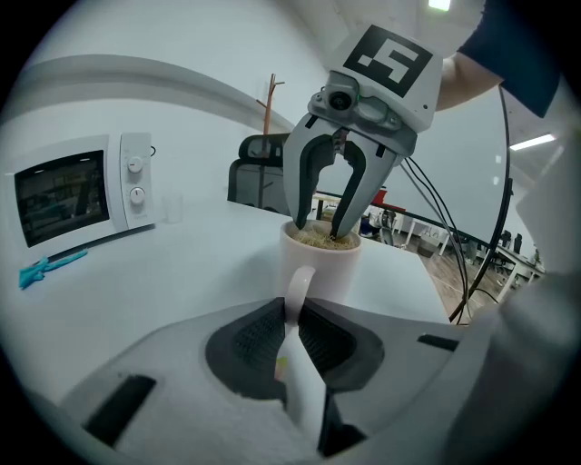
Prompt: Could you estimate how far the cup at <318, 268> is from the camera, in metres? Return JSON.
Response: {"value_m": 0.113}

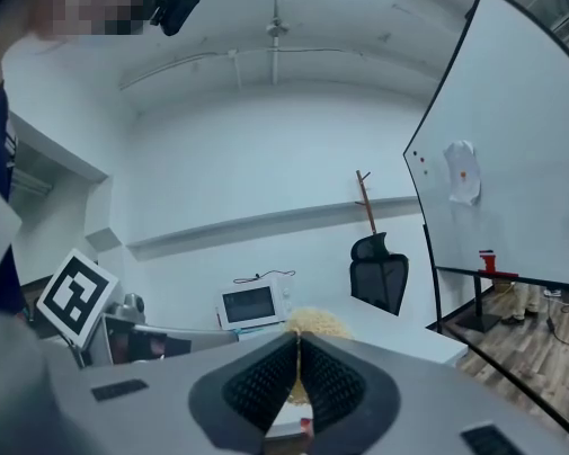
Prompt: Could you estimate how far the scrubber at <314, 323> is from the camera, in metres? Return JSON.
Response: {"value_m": 0.105}

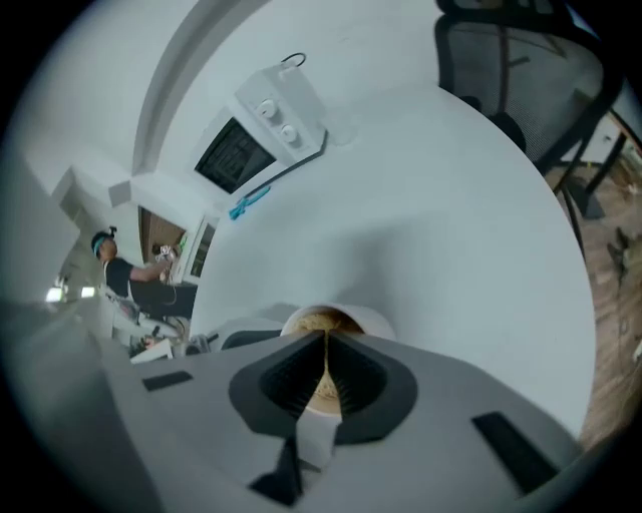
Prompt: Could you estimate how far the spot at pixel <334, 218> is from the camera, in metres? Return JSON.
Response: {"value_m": 0.259}

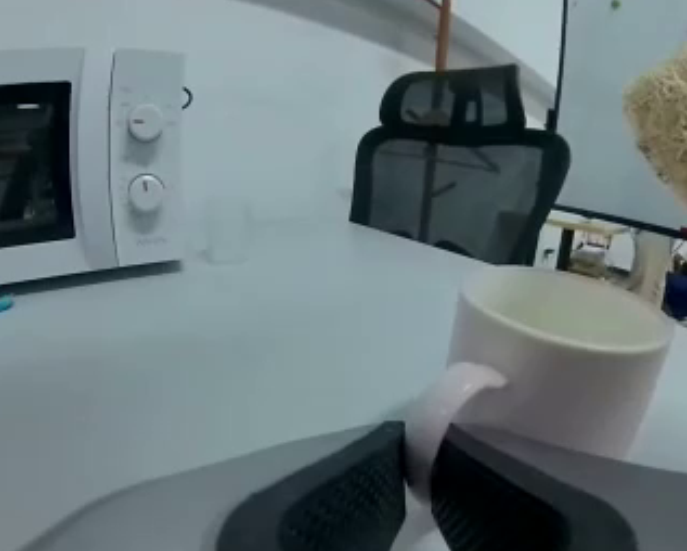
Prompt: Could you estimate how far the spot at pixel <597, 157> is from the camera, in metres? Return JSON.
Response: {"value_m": 0.700}

